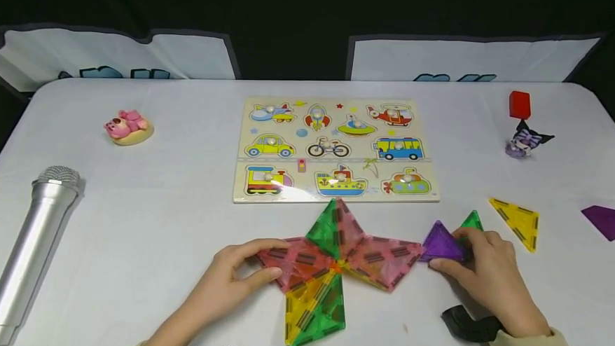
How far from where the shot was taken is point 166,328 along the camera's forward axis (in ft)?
1.10

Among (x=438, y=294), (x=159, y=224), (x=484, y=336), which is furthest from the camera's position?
(x=159, y=224)

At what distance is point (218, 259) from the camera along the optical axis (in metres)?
0.37

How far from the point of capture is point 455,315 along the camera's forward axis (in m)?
0.37

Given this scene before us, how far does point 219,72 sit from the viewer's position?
61.2cm

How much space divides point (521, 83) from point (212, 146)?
57.9 cm

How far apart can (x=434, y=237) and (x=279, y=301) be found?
0.708 feet

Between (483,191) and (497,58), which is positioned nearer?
(483,191)

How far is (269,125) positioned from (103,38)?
286 mm

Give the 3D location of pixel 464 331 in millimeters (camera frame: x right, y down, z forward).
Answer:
(172, 193, 359)

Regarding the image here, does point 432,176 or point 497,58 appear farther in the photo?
point 497,58

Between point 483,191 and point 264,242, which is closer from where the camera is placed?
point 264,242

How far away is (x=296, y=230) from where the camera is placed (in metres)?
0.45

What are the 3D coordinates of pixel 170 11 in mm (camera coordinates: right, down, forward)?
(-200, -265, 520)

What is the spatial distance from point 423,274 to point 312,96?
37.1cm

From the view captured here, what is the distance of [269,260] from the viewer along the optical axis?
40.9cm

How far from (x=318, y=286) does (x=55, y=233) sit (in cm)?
33.6

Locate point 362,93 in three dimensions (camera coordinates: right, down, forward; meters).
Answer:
(0.099, -0.160, 0.610)

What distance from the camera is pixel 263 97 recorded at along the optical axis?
23.54 inches

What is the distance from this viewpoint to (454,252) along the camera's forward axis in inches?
16.53

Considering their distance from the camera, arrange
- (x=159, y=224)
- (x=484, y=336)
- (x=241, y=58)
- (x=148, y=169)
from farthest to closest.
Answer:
(x=241, y=58), (x=148, y=169), (x=159, y=224), (x=484, y=336)

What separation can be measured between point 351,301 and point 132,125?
1.366 ft

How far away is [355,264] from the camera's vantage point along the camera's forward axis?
38.3 cm
